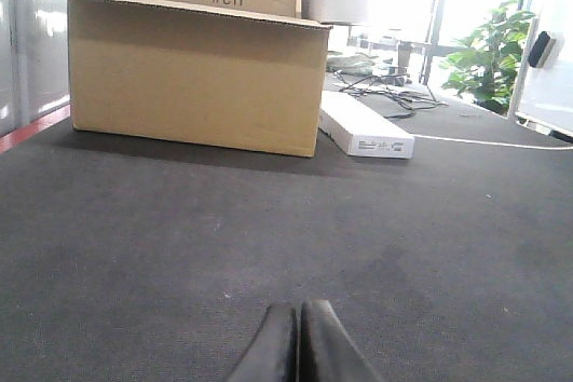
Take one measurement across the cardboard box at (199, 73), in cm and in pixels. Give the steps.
Real size ≈ 44.4 cm
Edges: (69, 58), (321, 88)
Size in the image = √((321 − 69)² + (88 − 58)²) = 254 px
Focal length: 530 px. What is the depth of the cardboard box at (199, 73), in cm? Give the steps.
Depth = focal length × real size ÷ size in the image = 530 × 44.4 ÷ 254 = 92.6 cm
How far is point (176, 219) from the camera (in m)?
0.658
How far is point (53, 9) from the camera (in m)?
1.148
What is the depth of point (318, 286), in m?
0.537
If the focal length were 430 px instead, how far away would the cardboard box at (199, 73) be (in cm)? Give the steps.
Depth = focal length × real size ÷ size in the image = 430 × 44.4 ÷ 254 = 75.2 cm
